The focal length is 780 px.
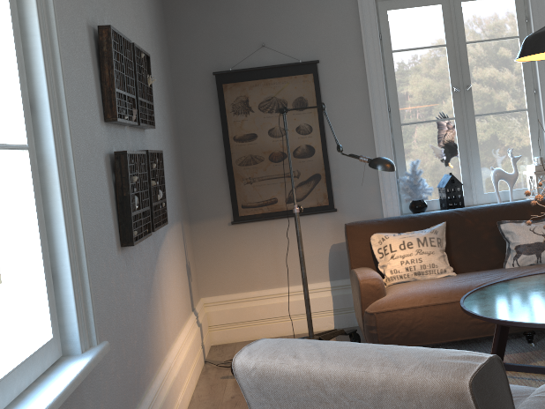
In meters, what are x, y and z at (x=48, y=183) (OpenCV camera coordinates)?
(-0.72, -0.07, 2.57)

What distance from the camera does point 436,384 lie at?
1854 mm

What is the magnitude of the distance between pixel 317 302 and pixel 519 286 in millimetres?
2001

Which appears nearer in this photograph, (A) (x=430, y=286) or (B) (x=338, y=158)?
(A) (x=430, y=286)

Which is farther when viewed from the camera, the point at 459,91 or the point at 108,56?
the point at 459,91

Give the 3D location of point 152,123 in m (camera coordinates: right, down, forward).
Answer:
(-0.66, -0.44, 4.30)

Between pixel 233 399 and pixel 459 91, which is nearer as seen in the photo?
pixel 233 399

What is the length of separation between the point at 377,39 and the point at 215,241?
6.34ft

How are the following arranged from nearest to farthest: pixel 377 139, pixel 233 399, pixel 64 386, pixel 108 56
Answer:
pixel 64 386
pixel 108 56
pixel 233 399
pixel 377 139

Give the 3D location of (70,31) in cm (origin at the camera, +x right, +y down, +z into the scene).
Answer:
(-76, -66, 298)

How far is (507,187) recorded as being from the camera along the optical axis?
588 centimetres

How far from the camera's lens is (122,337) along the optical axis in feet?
10.7

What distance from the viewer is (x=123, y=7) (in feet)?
13.7

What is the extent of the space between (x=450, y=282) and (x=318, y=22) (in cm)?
223

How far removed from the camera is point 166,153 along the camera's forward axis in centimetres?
507

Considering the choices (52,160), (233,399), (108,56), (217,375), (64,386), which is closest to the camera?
(64,386)

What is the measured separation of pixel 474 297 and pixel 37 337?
2290 millimetres

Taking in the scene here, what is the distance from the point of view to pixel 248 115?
228 inches

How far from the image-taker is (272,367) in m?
2.21

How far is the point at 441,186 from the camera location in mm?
5746

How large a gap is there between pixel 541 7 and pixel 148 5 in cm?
291

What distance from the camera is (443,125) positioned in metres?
5.86

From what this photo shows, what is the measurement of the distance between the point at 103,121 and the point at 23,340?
1112 mm
